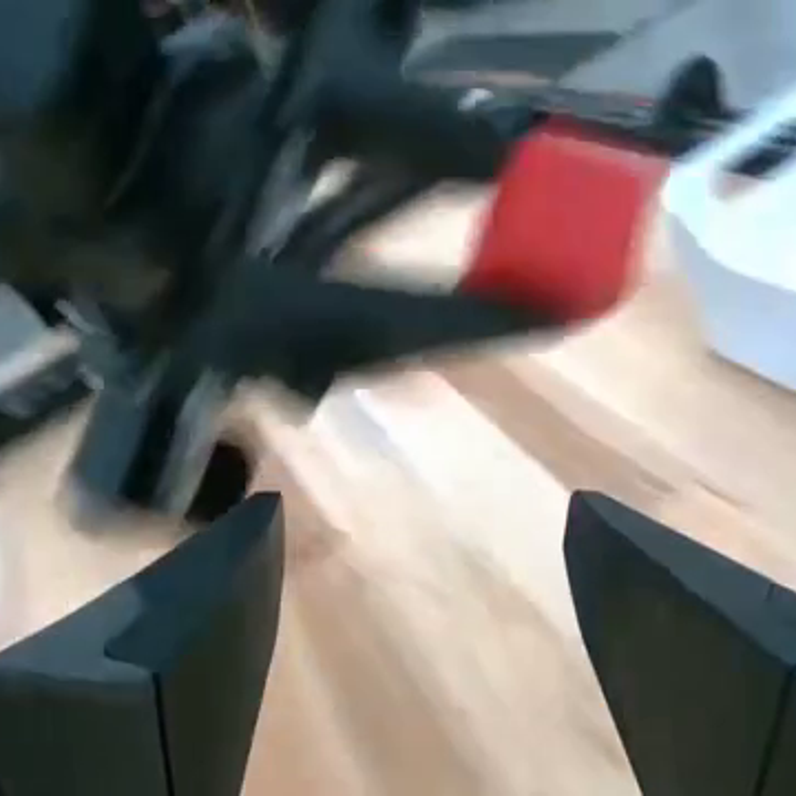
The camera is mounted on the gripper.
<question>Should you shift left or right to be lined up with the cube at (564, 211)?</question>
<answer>From what I can see, right.</answer>
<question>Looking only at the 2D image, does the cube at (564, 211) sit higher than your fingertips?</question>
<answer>Yes.</answer>
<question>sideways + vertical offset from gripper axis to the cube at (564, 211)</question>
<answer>Shift 3.3 cm to the right and 4.0 cm up.</answer>
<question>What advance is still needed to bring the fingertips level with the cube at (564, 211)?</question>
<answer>6.5 cm from the fingertips.</answer>
